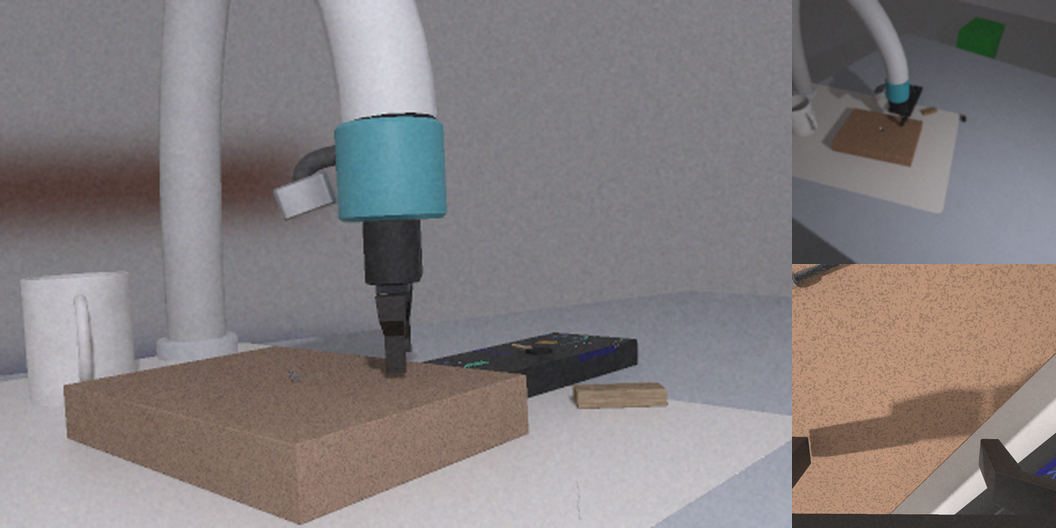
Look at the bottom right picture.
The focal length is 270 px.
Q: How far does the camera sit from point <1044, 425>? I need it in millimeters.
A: 156
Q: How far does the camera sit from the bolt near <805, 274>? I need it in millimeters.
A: 94
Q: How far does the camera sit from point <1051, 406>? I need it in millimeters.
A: 152
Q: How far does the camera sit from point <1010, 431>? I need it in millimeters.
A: 157
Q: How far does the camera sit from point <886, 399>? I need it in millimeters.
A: 111
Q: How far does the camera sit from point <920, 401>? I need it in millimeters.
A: 111
